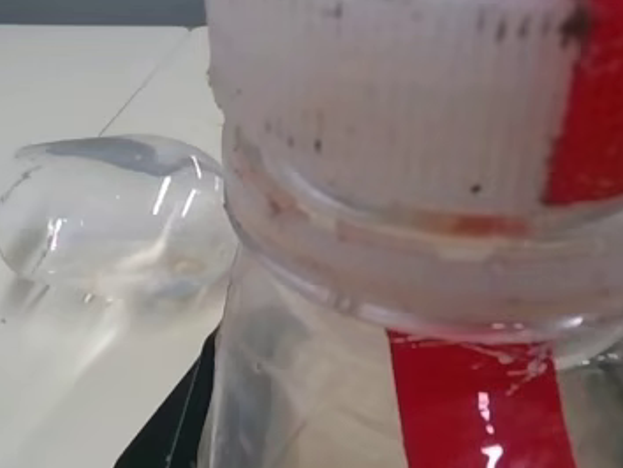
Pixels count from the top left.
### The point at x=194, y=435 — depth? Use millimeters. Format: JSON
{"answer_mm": 70}

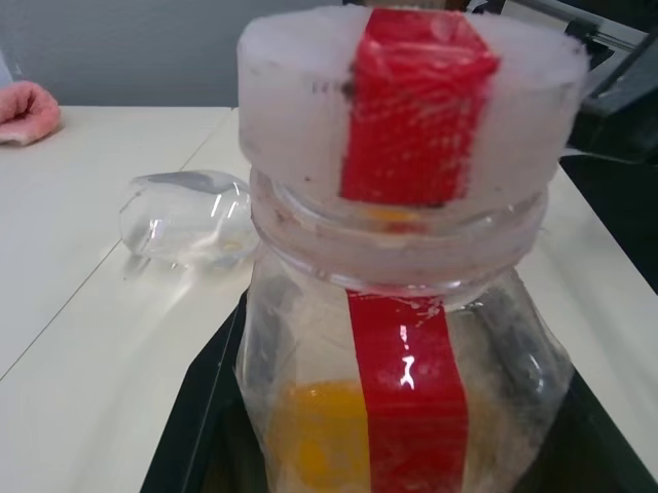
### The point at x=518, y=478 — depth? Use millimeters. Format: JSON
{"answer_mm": 63}

